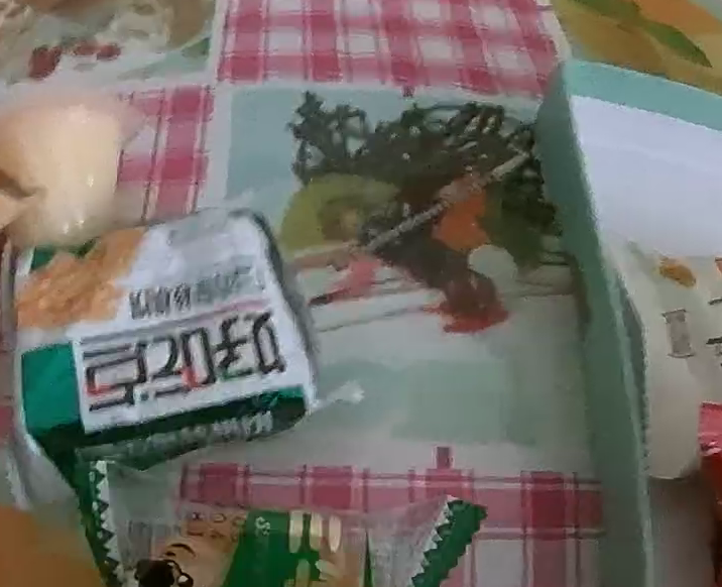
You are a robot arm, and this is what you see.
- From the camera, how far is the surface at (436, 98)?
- 19.4 cm
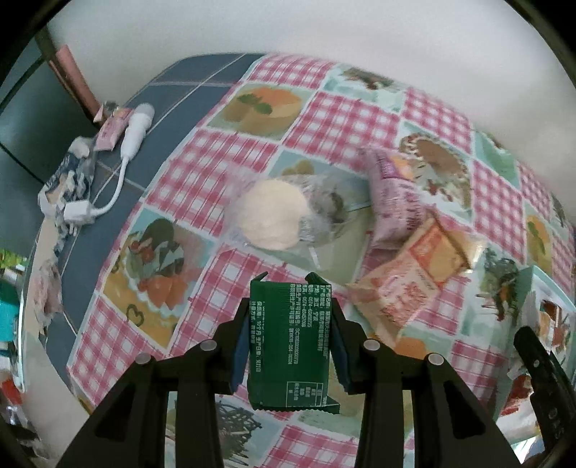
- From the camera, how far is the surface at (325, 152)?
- 22.2 cm
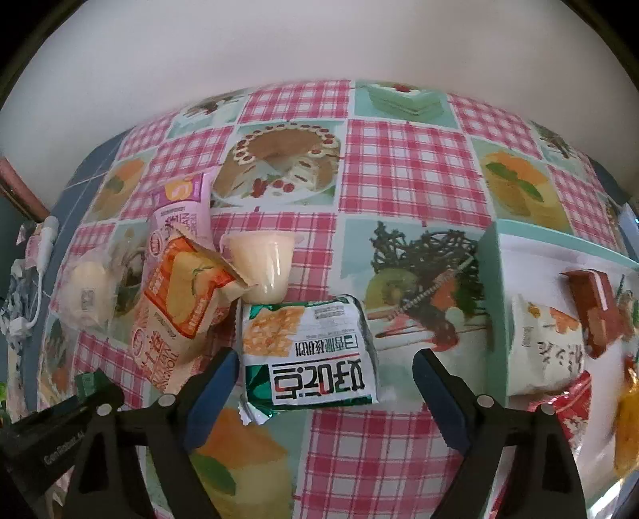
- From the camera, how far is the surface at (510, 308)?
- 11.4 cm
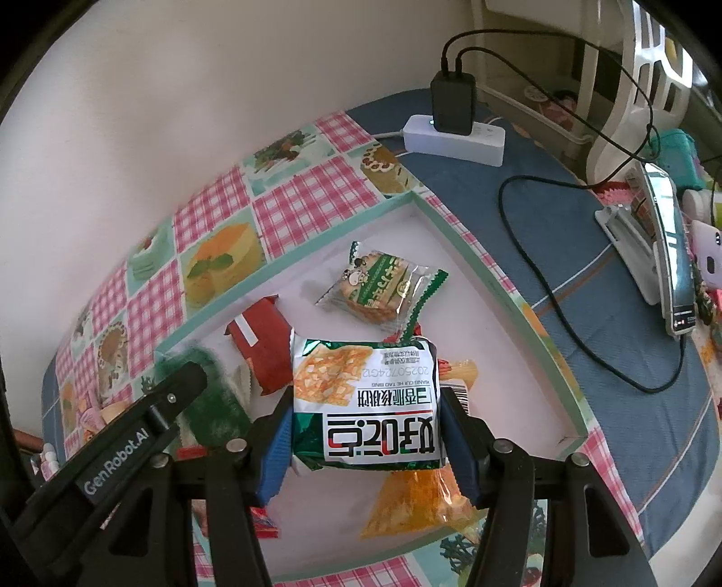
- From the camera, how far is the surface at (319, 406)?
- 9.7 cm
